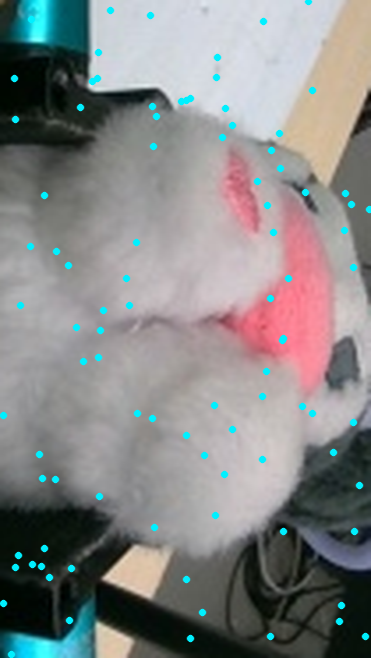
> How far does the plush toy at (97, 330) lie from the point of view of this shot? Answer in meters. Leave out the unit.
0.086
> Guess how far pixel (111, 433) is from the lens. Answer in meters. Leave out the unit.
0.085
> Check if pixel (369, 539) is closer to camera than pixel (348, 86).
Yep.
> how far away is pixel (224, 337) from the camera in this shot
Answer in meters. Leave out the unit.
0.091
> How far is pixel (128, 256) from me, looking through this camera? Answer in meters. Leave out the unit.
0.083
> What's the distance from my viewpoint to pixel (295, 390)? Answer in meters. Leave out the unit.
0.093
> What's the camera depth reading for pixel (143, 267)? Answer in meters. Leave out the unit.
0.084
